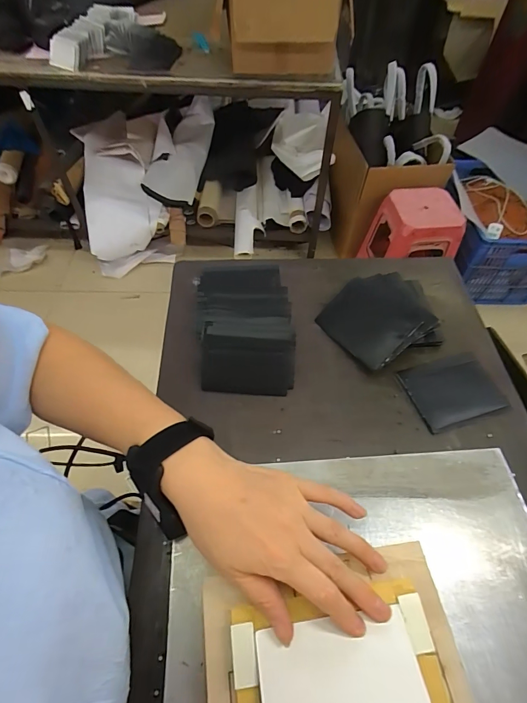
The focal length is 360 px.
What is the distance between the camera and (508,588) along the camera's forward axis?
0.30 metres

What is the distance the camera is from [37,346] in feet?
1.01

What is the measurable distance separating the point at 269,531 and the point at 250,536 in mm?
14

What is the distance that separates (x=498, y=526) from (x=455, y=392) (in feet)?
0.50

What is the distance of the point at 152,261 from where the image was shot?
190.6 centimetres

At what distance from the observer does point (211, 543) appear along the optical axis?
0.25 m

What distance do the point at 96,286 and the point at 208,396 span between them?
66.36 inches

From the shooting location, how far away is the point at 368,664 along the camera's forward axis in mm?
248

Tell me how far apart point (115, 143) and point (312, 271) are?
5.398 feet

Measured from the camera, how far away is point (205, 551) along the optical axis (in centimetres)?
25.7

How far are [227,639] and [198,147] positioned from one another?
201.8 cm

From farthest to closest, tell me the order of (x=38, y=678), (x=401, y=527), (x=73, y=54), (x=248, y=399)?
(x=73, y=54)
(x=248, y=399)
(x=401, y=527)
(x=38, y=678)

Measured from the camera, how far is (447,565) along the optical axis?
0.31 metres

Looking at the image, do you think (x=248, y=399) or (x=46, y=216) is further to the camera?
(x=46, y=216)

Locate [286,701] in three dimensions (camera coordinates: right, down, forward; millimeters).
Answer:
(15, 226, 236)

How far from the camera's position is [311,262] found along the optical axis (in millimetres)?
551

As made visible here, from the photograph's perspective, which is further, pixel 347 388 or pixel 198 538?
pixel 347 388

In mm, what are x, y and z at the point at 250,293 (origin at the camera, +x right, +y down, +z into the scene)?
(-17, -76, 479)

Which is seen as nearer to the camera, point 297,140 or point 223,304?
point 223,304

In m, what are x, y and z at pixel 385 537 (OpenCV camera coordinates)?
(0.107, 0.163, 0.320)

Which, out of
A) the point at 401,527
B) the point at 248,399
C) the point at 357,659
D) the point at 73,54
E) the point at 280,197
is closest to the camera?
the point at 357,659

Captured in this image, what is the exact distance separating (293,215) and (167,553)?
5.556 feet

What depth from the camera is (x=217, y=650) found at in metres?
0.26
